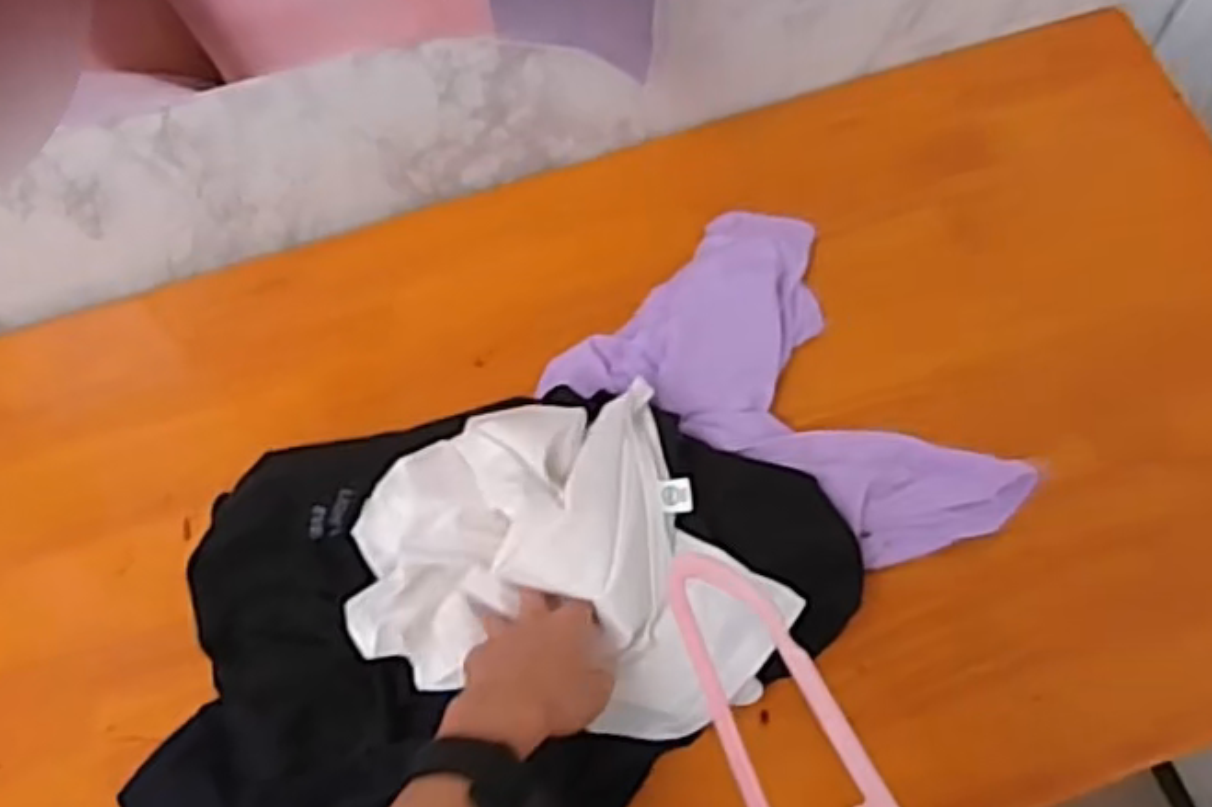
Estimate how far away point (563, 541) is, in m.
0.643
